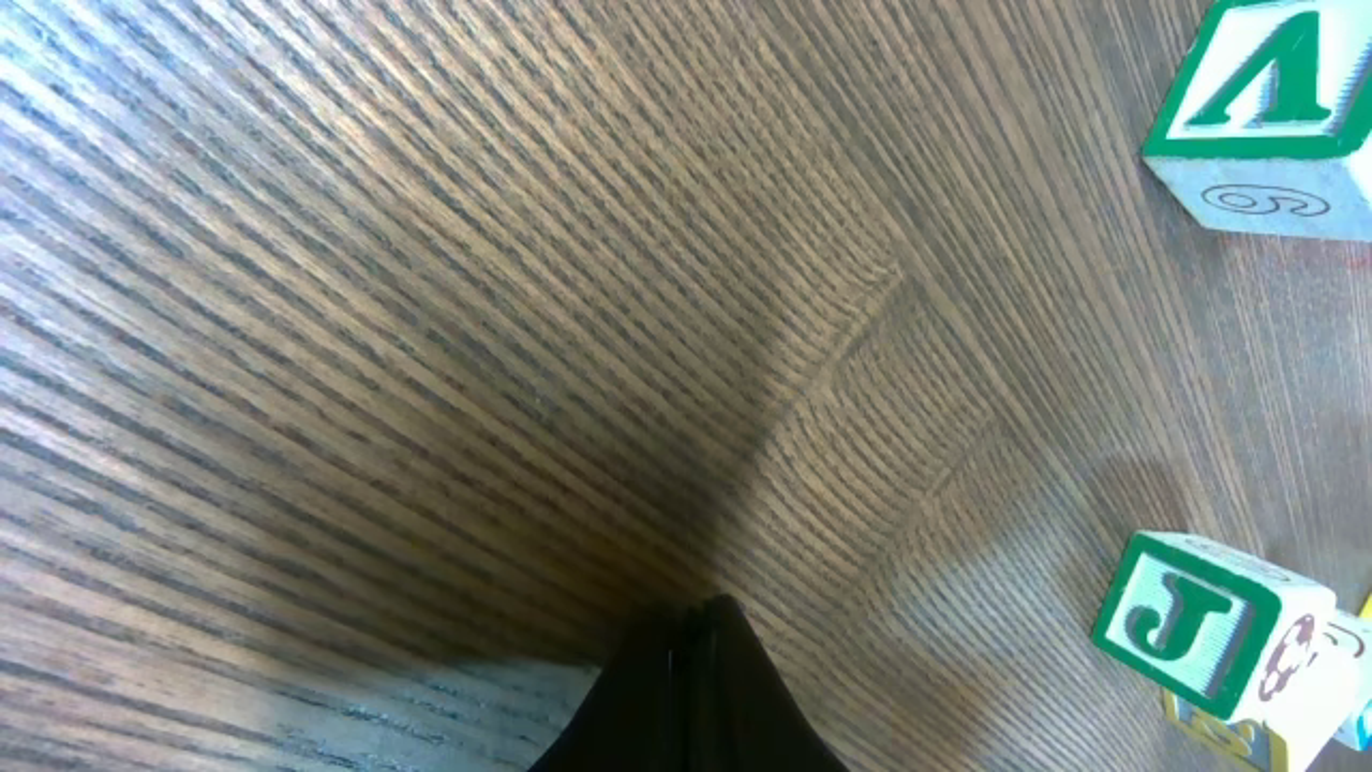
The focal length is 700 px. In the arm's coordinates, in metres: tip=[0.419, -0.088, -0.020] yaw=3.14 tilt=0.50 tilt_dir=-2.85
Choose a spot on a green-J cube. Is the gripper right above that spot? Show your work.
Green-J cube: pixel (1212, 620)
Going straight down, the gripper lands at: (672, 620)
Error right in the picture ≈ 0.116 m
Error up in the picture ≈ -0.028 m
Picture right, in the arm's axes = (cos(yaw), sin(yaw)) = (cos(3.14), sin(3.14)) = (-1.000, 0.002)
Picture up, in the arm's axes = (-sin(yaw), cos(yaw)) = (-0.002, -1.000)
Move = error right × picture right + error up × picture up = 0.116 × (-1.000, 0.002) + (-0.028) × (-0.002, -1.000) = (-0.116, 0.028) m
Goal = tip + move = (0.419, -0.088) + (-0.116, 0.028) = (0.303, -0.060) m
Length of the move = √((-0.116)² + 0.028²) = 0.119 m
Lined up (within 0.02 m)? 0.119 ≥ 0.02, so no
